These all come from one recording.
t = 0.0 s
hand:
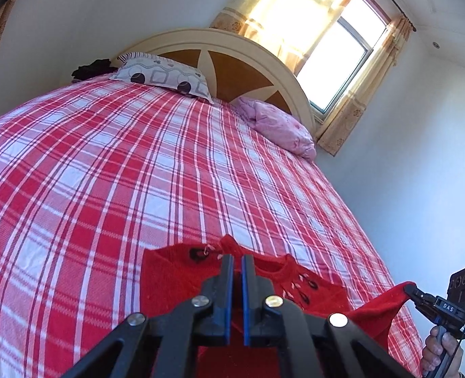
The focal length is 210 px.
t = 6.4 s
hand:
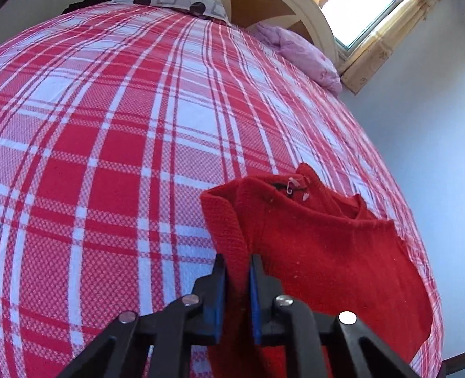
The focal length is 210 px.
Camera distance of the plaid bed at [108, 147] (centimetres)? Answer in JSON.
{"result_cm": 13.3}
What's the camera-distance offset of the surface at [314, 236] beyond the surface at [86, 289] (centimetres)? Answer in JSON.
{"result_cm": 8.8}
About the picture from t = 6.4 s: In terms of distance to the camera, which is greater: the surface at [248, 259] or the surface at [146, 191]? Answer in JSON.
{"result": "surface at [146, 191]"}
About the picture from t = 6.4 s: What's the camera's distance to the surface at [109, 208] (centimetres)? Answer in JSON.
{"result_cm": 11.1}
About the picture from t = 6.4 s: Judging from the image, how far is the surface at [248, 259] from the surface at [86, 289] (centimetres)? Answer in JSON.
{"result_cm": 9.2}
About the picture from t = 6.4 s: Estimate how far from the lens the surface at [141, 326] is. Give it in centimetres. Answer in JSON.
{"result_cm": 6.0}
